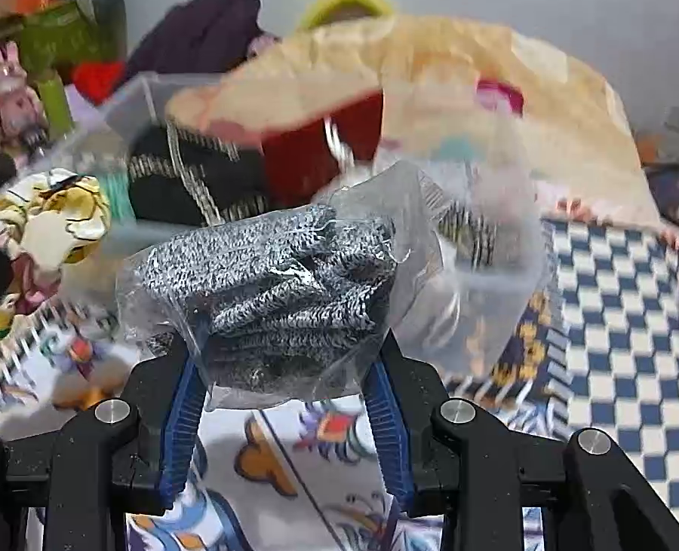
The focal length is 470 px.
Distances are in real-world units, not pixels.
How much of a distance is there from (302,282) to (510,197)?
16.0 centimetres

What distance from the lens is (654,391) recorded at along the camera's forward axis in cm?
20.3

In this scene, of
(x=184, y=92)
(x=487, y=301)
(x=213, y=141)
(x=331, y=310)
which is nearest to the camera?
(x=331, y=310)

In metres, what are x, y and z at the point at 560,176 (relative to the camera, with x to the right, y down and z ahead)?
(0.297, -0.120, 0.562)

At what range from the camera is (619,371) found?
0.704ft

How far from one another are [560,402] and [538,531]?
0.217 feet

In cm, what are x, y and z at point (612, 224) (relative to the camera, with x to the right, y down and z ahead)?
(19.7, -2.9, 29.2)

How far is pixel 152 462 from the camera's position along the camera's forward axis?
6.9 cm

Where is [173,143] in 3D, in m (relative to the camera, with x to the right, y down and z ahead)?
(-0.093, -0.073, 0.242)

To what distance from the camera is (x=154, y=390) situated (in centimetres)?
8.4

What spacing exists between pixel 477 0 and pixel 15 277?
1.582m

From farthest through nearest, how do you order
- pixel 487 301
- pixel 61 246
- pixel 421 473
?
pixel 487 301, pixel 61 246, pixel 421 473

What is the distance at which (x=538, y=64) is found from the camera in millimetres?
713

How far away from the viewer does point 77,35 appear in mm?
1326

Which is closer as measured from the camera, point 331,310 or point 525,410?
point 331,310

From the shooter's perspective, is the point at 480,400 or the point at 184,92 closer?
the point at 480,400

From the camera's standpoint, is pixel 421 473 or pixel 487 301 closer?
pixel 421 473

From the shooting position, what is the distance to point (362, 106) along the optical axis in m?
0.230

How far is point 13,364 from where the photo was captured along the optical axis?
0.216 metres

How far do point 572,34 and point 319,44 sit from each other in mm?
1063

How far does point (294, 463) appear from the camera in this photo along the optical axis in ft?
0.620

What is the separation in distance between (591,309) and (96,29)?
1.831m

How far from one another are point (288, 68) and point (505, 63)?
0.388 meters
